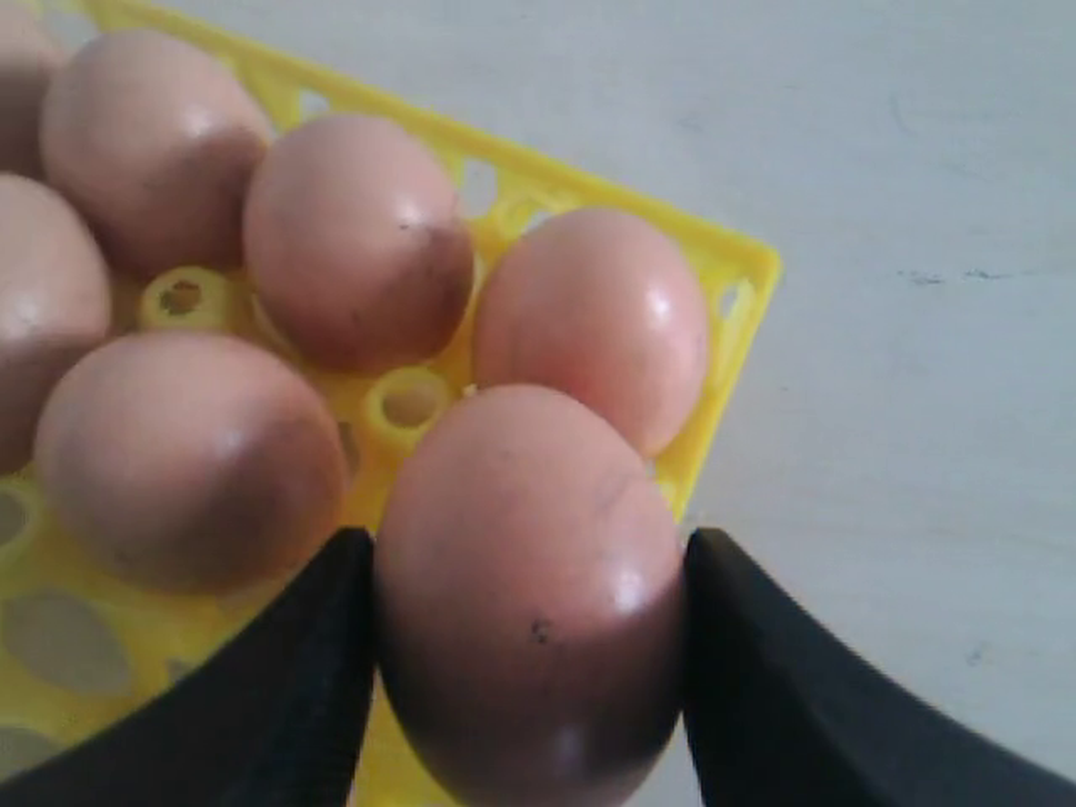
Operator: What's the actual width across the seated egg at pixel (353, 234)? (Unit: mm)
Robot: 39
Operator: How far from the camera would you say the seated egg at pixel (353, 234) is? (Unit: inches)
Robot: 5.4
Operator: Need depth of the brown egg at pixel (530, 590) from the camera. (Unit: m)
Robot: 0.088
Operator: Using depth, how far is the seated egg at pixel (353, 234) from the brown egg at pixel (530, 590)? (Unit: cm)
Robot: 7.2
